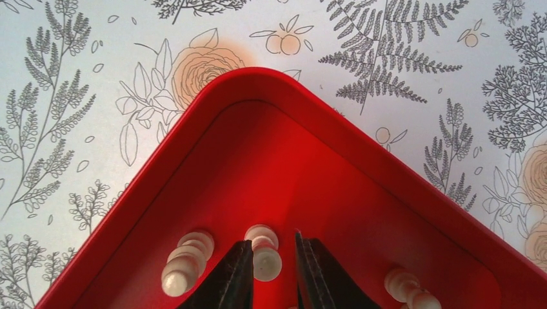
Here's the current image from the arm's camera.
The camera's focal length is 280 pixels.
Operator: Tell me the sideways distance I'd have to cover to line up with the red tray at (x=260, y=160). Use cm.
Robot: 1.0 left
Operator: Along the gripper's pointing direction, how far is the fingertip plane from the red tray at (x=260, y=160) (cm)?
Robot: 4.9
